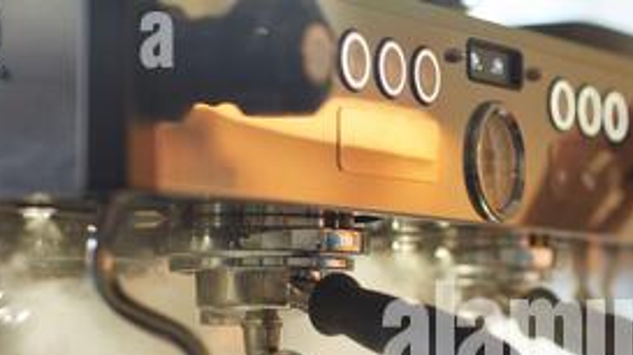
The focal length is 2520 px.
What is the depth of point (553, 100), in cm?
149.5
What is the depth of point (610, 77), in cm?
156.6
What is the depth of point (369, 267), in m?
1.51
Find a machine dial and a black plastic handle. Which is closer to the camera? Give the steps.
Machine dial: pixel (495, 163), depth ≈ 144.5 cm
Black plastic handle: pixel (413, 342), depth ≈ 131.2 cm
Comparison: 131.2 < 144.5
Closer to the camera: black plastic handle
